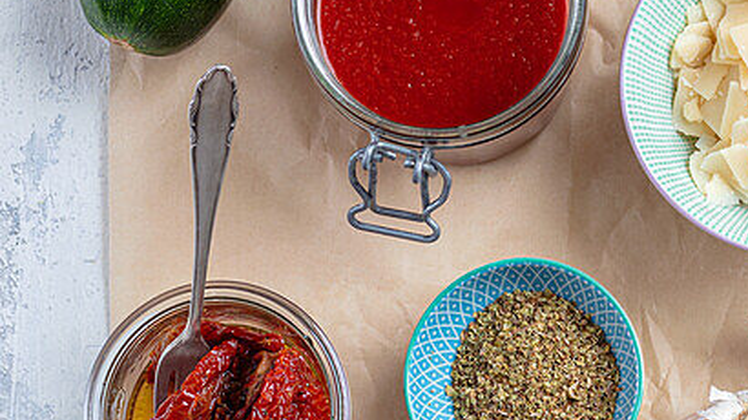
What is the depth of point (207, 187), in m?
0.83
